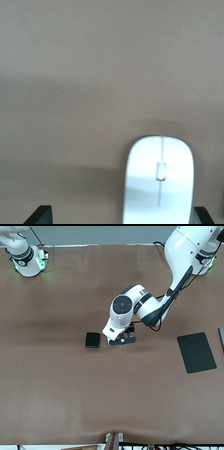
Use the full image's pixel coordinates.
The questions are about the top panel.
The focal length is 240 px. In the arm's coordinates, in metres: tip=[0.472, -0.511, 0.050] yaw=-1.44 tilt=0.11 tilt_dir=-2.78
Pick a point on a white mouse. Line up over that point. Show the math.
White mouse: at (158, 193)
Going straight down, the gripper lands at: (124, 198)
Gap right in the image: about 0.029 m
Gap up in the image: about 0.004 m
Image right, in the arm's axes = (cos(yaw), sin(yaw)) = (cos(-1.44), sin(-1.44)) = (0.130, -0.991)
Image up, in the arm's axes = (-sin(yaw), cos(yaw)) = (0.991, 0.130)
Move = gap right * image right + gap up * image up = 0.029 * (0.130, -0.991) + 0.004 * (0.991, 0.130) = (0.008, -0.028) m
Goal = tip + move = (0.472, -0.511) + (0.008, -0.028) = (0.480, -0.539) m
Distance to move = sqrt(0.008^2 + (-0.028)^2) = 0.029 m
Already lined up (within 0.02 m)? 0.029 >= 0.02, so no
